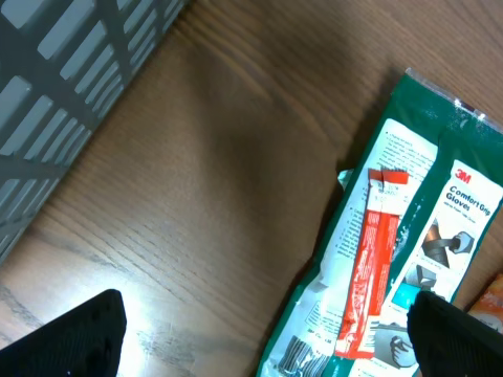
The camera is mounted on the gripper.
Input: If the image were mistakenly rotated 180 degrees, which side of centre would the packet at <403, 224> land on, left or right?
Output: left
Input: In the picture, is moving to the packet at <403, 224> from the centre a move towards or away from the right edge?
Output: towards
